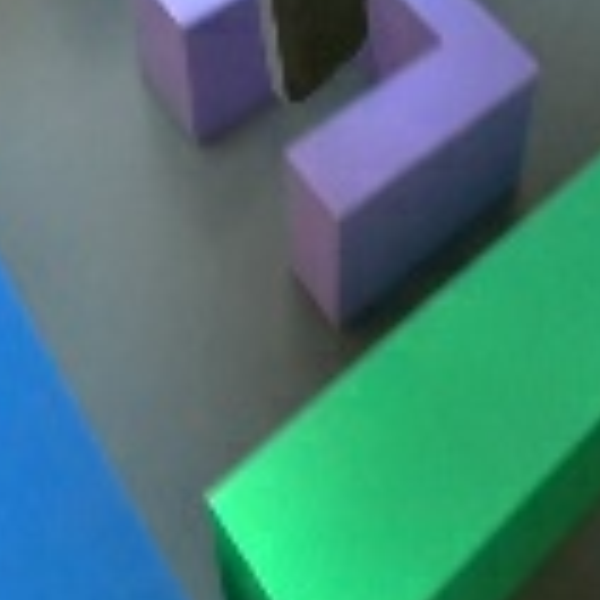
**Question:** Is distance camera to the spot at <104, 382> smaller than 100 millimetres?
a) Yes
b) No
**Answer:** b

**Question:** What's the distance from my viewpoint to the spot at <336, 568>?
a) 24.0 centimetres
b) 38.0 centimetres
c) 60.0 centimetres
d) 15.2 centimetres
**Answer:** d

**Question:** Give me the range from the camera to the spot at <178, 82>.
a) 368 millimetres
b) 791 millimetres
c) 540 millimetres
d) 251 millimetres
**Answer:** d

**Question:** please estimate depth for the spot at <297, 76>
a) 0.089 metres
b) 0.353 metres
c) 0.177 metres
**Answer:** c

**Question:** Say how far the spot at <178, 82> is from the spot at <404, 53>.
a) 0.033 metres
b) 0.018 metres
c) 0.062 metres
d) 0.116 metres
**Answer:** c

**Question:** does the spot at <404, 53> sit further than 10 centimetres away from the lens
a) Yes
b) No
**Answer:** a

